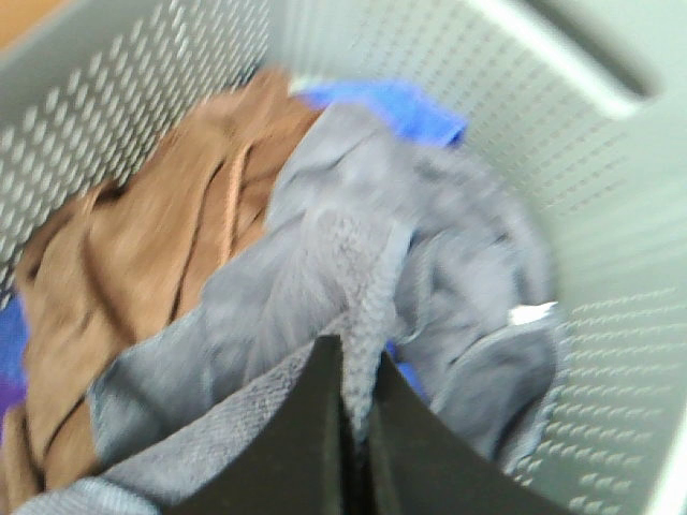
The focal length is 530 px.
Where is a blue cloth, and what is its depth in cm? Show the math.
Pixel: (399, 102)
Edges: (329, 84), (464, 129)
Span in the image = √((464 - 329)² + (129 - 84)²) = 142 px
Physical span ≈ 9.0 cm
Distance = focal length · physical span / span in the image = 530 · 9.0 / 142 = 33.6 cm
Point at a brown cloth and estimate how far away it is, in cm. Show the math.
Pixel: (122, 260)
Edges: (48, 222), (181, 315)
Span in the image = √((181 - 48)² + (315 - 222)²) = 162 px
Physical span ≈ 7.3 cm
Distance = focal length · physical span / span in the image = 530 · 7.3 / 162 = 23.9 cm
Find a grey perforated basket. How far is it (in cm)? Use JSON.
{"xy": [569, 88], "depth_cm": 26.0}
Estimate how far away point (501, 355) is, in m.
0.29
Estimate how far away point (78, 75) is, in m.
0.20
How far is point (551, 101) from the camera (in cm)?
27.2
